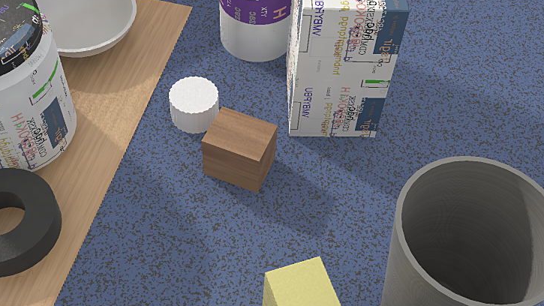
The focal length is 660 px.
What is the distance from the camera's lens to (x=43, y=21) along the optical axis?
0.415 m

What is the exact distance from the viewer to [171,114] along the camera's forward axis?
19.16 inches

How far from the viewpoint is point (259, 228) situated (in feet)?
1.443

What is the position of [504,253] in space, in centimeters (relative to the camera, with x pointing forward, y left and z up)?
(36.5, -12.9, -5.6)

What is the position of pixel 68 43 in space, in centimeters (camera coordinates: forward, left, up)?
(52.4, 16.0, 8.6)

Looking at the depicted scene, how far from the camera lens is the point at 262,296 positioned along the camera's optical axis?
411 mm

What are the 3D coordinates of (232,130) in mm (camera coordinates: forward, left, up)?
(439, 26, 15)

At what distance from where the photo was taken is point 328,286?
36.1 centimetres

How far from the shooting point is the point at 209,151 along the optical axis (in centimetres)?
44.0

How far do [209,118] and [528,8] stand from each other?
0.310 meters

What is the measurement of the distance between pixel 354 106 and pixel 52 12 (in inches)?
10.26

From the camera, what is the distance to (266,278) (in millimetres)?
364

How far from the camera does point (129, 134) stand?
0.479 m

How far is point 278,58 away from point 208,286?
0.669 ft

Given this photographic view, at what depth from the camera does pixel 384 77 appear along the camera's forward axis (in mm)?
436
